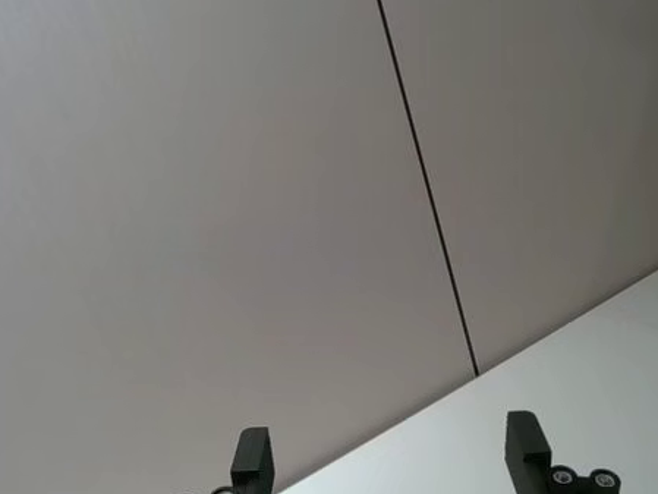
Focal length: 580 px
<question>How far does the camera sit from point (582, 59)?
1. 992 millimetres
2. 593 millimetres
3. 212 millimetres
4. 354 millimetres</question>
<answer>2</answer>
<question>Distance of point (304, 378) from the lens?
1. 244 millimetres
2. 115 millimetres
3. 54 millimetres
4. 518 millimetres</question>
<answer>4</answer>
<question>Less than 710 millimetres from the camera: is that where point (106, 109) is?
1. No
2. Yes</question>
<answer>2</answer>
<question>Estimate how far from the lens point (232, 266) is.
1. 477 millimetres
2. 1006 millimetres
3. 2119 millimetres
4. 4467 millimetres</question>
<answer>1</answer>
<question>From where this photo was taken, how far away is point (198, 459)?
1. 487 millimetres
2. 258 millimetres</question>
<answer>1</answer>
